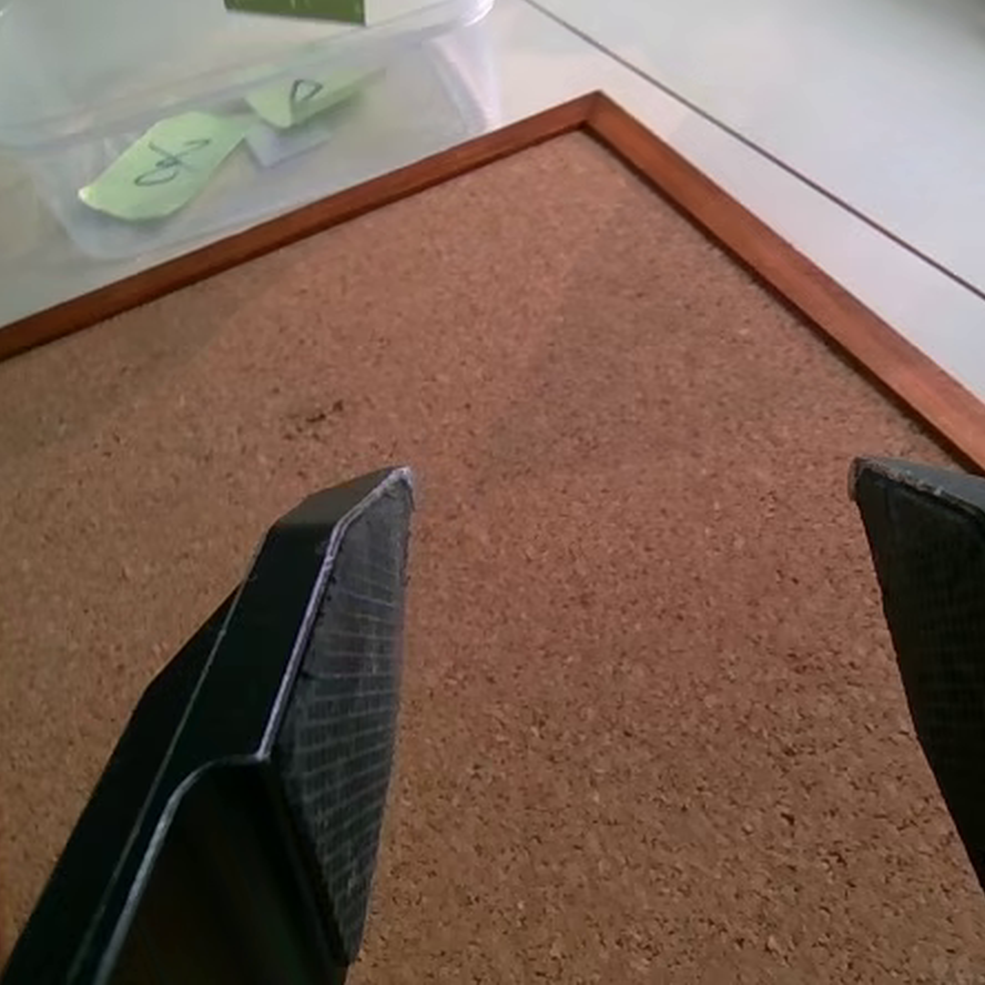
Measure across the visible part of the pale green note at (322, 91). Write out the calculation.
True span ≈ 5.7 cm
Edge pixels: (258, 113), (368, 77)
Apparent span = √((368 − 258)² + (113 − 77)²) = 116 px
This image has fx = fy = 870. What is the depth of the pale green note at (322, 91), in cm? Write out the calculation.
Distance from the camera = focal length × true span ÷ apparent span = 870 × 5.7 ÷ 116 = 42.8 cm
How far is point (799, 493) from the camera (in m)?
0.241
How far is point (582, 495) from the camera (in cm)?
25.1
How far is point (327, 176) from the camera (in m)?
0.379
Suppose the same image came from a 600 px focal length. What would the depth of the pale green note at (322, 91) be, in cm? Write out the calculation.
Distance from the camera = focal length × true span ÷ apparent span = 600 × 5.7 ÷ 116 = 29.5 cm
